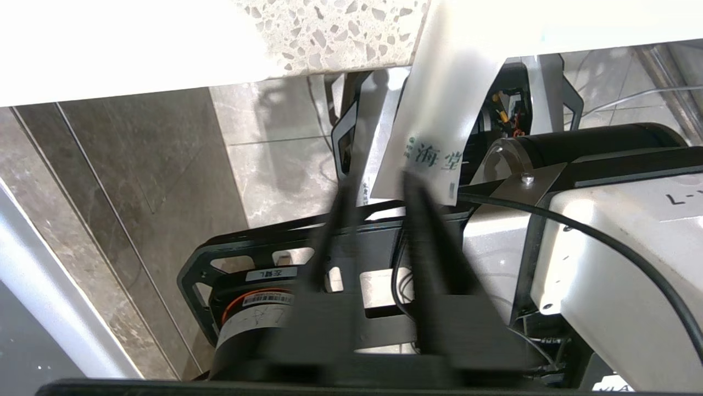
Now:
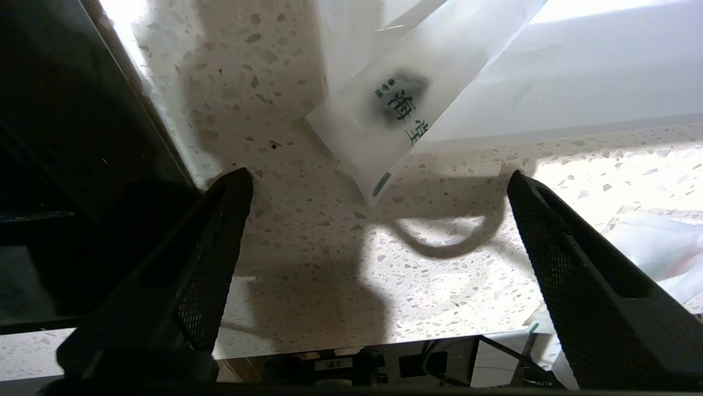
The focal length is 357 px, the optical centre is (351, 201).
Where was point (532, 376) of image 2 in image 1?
[536, 321]
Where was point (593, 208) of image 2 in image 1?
out of view
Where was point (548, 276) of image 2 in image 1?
on the gripper
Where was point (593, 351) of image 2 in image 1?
on the gripper
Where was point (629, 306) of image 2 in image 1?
on the gripper
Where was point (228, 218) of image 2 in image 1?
on the gripper
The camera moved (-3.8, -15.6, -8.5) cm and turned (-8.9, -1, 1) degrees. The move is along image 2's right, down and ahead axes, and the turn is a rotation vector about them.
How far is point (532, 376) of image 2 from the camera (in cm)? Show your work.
Match in image 1: (536, 321)
Lens distortion: small
Without the rotation = (536, 321) rotated by (8.9, 1, -1) degrees = (538, 260)
Shift in y = 260 - 376 = -116 px
Pixels from centre = 260 - 201 = 59 px
Depth = (focal length × move down - pixels from centre × move ahead) / shift = (357 × (-15.6) - 59 × (-8.5)) / (-116) = (-5569.2 - (-501.5)) / (-116) = -5067.7 / (-116) = 43.7 cm
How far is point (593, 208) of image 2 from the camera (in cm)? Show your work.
Match in image 1: out of view, so can't triangulate
Estimated depth ≈ 14.3 cm
